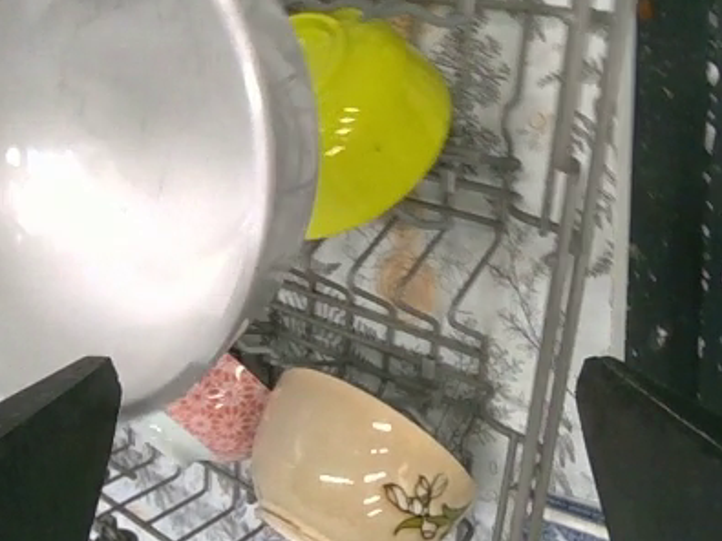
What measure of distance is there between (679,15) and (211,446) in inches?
12.39

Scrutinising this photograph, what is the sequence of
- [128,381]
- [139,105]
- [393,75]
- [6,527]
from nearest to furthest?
[6,527]
[128,381]
[139,105]
[393,75]

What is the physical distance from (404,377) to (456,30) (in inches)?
7.31

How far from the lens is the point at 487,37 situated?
361 millimetres

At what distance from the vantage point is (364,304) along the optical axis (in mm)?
446

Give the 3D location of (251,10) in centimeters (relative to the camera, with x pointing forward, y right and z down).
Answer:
(12.7, -1.8, -4.2)

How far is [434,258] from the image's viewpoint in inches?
16.11

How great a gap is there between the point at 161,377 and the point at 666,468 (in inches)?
3.56

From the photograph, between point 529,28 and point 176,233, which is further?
point 529,28

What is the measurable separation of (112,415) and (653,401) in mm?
91

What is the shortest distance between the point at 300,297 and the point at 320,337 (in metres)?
0.027

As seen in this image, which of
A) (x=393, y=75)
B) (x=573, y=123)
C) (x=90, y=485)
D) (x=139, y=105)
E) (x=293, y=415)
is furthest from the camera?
(x=293, y=415)

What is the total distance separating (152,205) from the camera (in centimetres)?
18.6

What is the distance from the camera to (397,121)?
0.324 meters

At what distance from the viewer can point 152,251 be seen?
184mm

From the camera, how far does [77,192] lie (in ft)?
0.628

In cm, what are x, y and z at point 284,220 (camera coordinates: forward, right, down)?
(13.5, -1.3, -0.9)

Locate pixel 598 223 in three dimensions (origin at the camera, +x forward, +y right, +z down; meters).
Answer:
(0.352, 0.107, -0.021)

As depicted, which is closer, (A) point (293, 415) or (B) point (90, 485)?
(B) point (90, 485)

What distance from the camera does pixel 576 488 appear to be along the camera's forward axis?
392 millimetres

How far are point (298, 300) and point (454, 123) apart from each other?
0.153 metres

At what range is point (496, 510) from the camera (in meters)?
0.425

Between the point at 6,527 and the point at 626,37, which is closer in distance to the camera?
the point at 6,527
